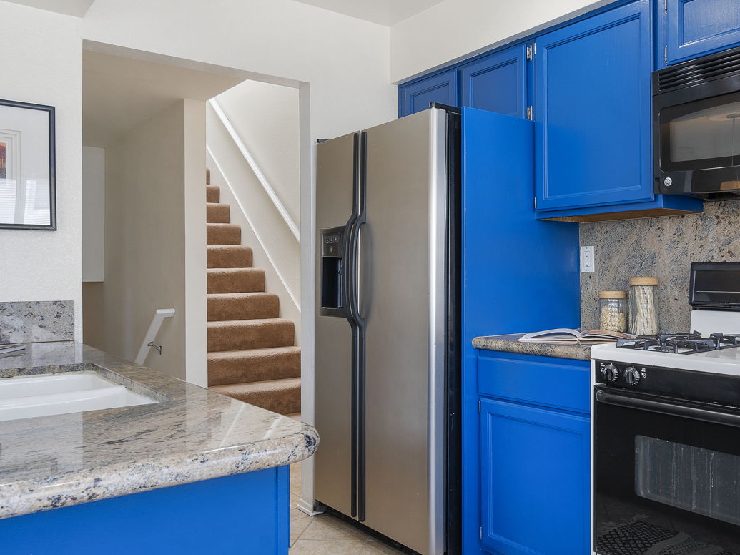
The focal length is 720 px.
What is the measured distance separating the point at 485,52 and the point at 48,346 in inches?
82.6

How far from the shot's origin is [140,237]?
20.6 ft

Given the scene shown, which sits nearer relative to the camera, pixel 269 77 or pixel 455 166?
pixel 455 166

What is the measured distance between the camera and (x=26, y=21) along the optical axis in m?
2.72

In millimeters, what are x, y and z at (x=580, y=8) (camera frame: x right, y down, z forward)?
(815, -1033, 2658)

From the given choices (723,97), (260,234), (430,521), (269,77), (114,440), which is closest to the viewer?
(114,440)

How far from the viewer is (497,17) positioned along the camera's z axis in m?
3.06

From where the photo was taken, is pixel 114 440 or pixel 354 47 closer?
pixel 114 440

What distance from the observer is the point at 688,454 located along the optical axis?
184cm

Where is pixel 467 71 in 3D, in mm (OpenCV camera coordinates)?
(463, -955, 3272)

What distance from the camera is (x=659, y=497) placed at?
192 cm

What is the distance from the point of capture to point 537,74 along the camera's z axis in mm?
2881

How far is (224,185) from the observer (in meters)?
7.10

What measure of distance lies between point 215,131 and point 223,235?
41.6 inches

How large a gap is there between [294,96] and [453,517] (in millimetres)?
3839

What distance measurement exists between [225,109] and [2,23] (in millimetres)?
4152

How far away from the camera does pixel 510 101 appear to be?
3.03m

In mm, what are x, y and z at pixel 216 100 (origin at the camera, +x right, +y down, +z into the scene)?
(-1379, -1647, 6895)

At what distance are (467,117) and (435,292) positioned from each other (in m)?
0.68

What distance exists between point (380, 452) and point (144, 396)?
63.0 inches

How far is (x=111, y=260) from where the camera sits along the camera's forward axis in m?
7.27

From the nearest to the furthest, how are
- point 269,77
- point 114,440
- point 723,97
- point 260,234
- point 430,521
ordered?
point 114,440 < point 723,97 < point 430,521 < point 269,77 < point 260,234

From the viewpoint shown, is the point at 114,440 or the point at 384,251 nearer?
the point at 114,440
